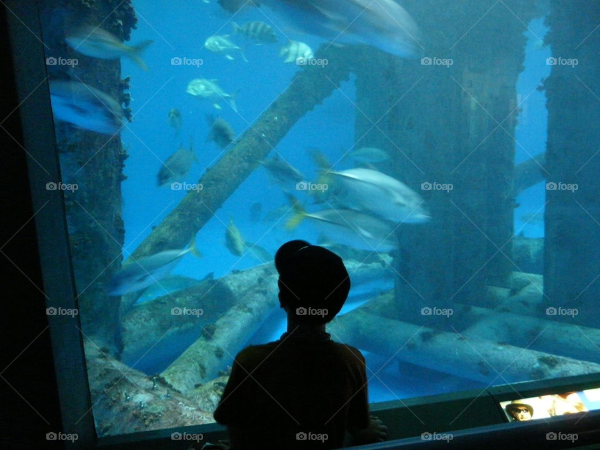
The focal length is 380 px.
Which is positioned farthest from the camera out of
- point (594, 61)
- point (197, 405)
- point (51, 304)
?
point (594, 61)

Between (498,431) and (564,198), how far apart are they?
5.02 metres

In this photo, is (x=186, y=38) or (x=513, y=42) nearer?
(x=513, y=42)

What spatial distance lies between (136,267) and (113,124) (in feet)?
4.00

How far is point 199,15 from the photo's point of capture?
36.6 metres

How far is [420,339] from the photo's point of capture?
427 cm

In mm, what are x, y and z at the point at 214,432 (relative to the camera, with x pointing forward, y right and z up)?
(1562, -353, -855)

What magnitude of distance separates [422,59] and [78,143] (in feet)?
12.6

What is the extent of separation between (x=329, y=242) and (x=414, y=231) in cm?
111

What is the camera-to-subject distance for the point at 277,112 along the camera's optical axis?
22.6 ft

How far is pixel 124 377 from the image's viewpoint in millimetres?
2684

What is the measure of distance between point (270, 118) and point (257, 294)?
3.17 m

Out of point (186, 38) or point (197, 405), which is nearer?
point (197, 405)

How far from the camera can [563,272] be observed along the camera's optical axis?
487 centimetres

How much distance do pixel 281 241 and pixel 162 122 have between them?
130ft

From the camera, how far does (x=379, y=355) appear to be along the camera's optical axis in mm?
4715

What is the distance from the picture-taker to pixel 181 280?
17.8 feet

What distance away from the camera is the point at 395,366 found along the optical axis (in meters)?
4.68

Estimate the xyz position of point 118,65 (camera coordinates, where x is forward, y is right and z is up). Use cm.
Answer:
(384, -184, 161)

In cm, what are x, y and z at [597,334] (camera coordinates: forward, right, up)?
(405, 317, -117)

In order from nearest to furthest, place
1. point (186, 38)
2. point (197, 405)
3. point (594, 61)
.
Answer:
point (197, 405)
point (594, 61)
point (186, 38)

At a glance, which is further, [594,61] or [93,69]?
[594,61]

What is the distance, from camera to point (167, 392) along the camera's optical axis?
2568mm
